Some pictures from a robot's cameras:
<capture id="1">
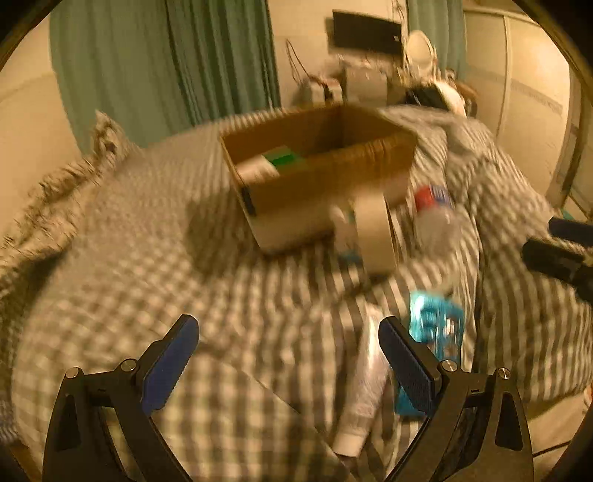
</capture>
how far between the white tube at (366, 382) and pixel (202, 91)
244.8 centimetres
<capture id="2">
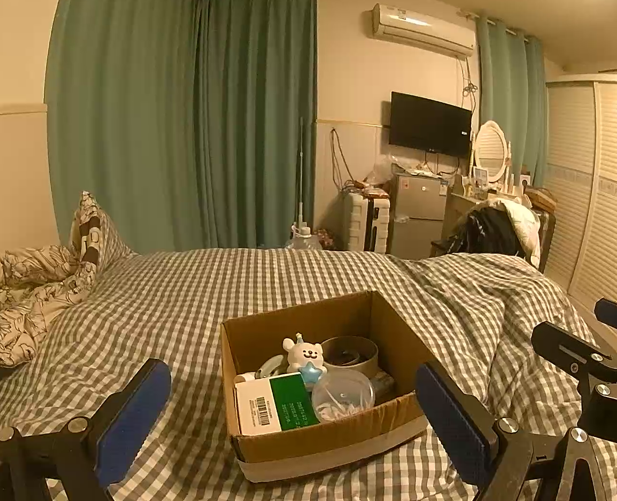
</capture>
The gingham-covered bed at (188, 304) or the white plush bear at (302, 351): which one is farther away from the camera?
the gingham-covered bed
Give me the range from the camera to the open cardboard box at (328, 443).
22.3 centimetres
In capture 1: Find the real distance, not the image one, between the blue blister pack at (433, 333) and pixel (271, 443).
14.5 centimetres
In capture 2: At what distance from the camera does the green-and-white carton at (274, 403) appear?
26.7 centimetres
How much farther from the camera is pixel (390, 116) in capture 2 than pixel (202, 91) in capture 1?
44.7 centimetres
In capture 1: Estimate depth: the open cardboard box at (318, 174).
20.1 centimetres
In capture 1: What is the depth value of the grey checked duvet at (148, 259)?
21.8 centimetres
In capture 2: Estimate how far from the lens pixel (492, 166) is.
217.4 centimetres
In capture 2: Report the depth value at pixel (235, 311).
53.1 centimetres
